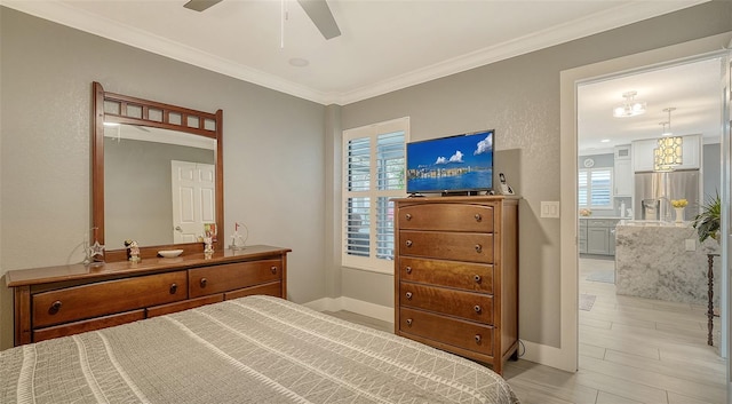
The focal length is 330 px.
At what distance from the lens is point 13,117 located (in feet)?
6.97

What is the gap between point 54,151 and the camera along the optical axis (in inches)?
89.4

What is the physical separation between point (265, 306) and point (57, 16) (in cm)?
244

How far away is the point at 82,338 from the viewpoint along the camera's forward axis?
4.29ft

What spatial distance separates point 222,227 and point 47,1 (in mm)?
1949

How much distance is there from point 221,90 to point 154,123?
2.27 feet

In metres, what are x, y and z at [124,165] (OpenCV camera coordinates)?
(-1.86, -0.28, 2.56)

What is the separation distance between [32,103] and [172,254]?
1.34 m

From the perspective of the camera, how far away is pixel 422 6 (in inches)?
89.2

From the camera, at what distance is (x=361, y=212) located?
3961 millimetres

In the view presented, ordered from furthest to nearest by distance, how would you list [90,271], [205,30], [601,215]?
[601,215], [205,30], [90,271]

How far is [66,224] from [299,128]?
2.22 m

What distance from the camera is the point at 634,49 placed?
2.32 metres

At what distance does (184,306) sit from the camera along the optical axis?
238cm

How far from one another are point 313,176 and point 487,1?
2495 millimetres

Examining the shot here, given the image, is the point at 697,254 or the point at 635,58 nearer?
the point at 635,58

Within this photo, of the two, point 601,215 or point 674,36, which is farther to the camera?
point 601,215

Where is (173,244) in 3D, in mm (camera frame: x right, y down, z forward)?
(-1625, 357, 2807)

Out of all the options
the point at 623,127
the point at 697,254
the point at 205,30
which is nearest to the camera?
the point at 205,30

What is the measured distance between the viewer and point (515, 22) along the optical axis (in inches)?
97.3

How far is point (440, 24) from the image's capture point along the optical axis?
250 centimetres

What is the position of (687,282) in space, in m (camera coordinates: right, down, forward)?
(4.09, 1.02, 4.23)

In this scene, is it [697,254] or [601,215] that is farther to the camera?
[601,215]
